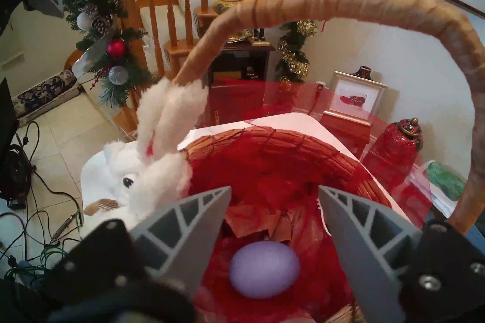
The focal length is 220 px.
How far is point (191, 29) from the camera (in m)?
1.219
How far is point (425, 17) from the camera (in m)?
0.066
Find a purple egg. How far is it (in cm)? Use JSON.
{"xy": [264, 270], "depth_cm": 14.3}
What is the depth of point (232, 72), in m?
1.177
